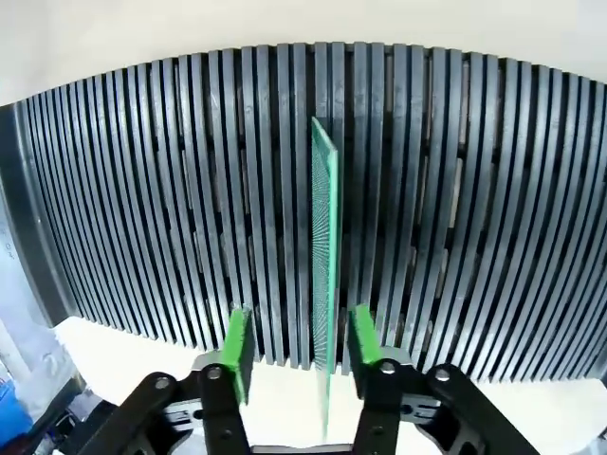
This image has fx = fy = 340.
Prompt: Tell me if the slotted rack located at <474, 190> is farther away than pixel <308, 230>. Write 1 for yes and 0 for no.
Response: 0

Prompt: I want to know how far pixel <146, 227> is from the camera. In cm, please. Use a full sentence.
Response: In this image, the depth of pixel <146, 227> is roughly 18.6 centimetres.

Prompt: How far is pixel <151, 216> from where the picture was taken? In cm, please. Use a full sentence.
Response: Pixel <151, 216> is at a depth of 17.9 centimetres.

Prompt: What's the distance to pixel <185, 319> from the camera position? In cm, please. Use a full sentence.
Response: Along the camera's viewing axis, pixel <185, 319> is 20.4 centimetres out.

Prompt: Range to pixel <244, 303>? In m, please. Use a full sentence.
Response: In camera coordinates, pixel <244, 303> has a depth of 0.192 metres.

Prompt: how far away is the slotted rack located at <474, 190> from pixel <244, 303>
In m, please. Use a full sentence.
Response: Going straight from pixel <244, 303> to the slotted rack located at <474, 190> covers 0.136 metres.

